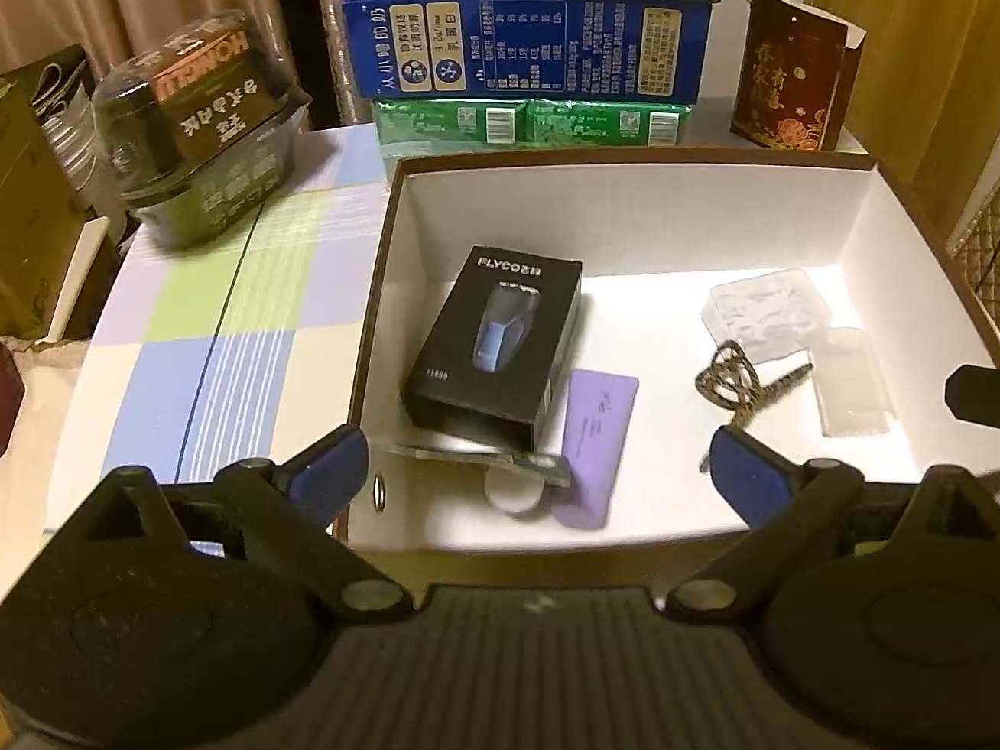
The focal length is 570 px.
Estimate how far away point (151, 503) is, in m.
0.070
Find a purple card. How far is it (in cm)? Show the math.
Pixel: (597, 438)
Endpoints: (562, 446), (621, 455)
Size in the image = √((621 - 562)² + (455 - 446)²) = 60 px
Physical size ≈ 3.6 cm
Distance = focal length · physical size / size in the image = 570 · 3.6 / 60 = 34.2 cm
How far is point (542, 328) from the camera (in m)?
0.355
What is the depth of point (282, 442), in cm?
34.8
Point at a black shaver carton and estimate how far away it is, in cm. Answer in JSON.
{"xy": [494, 346], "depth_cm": 34.4}
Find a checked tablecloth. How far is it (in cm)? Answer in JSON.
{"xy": [230, 335], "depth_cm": 40.6}
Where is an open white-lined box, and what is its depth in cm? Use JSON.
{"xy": [628, 170], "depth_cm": 36.8}
